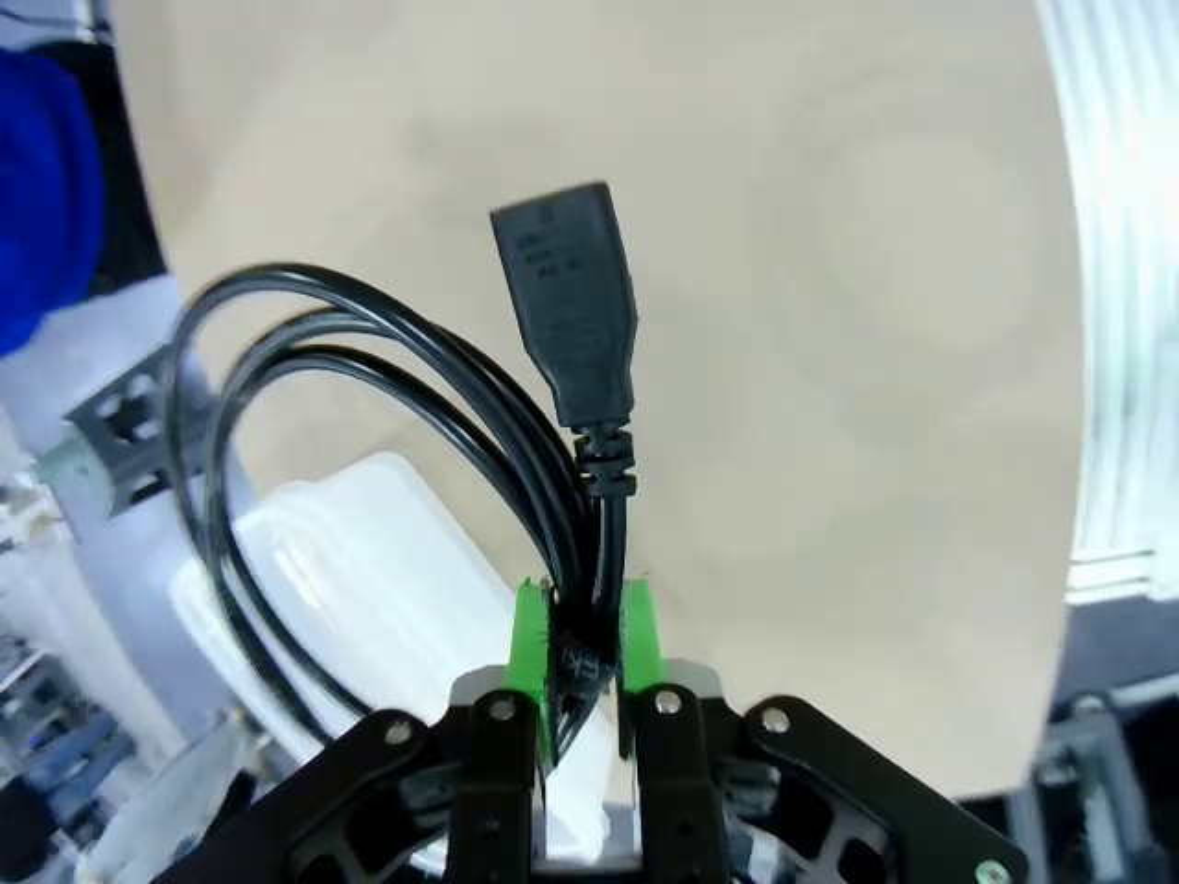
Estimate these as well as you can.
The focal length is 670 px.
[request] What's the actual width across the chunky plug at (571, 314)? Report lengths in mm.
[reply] 23
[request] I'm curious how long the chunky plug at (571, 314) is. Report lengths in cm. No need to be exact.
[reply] 5
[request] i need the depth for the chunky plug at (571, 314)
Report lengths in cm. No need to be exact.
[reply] 13
